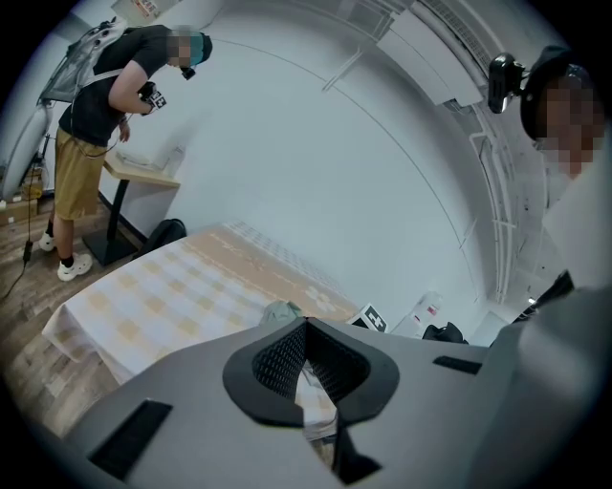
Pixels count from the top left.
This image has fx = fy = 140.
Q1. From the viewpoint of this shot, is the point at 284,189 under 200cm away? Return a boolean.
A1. true

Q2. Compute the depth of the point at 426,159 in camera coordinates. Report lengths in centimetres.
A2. 109.0cm

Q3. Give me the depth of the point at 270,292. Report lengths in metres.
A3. 0.469m

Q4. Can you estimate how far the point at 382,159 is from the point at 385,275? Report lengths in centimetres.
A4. 111.5cm

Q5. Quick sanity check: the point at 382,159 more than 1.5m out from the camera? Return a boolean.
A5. false

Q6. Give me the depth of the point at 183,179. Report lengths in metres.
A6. 0.899m

